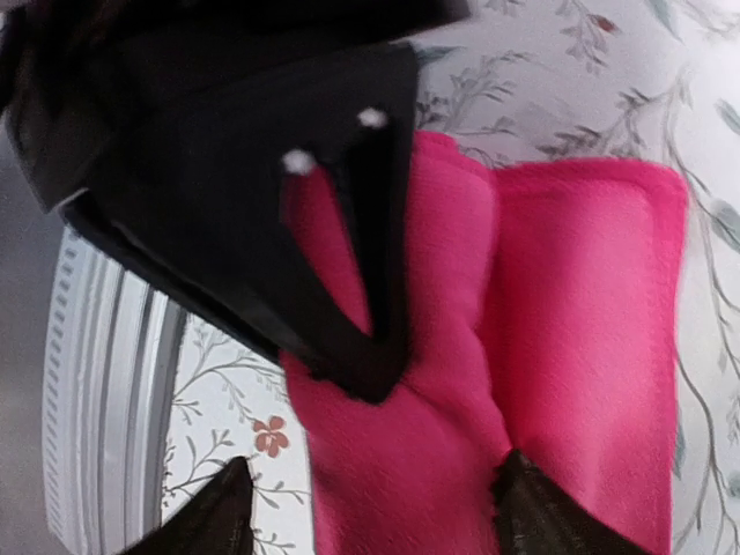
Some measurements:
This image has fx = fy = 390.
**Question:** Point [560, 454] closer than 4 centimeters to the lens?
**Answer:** no

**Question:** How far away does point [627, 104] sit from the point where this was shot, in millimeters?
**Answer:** roughly 115 millimeters

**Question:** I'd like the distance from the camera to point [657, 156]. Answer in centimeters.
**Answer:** roughly 11.1 centimeters

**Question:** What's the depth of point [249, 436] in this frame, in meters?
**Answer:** roughly 0.151 meters

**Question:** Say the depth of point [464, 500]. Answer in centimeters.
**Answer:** roughly 7.9 centimeters

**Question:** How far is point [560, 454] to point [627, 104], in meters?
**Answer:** roughly 0.123 meters

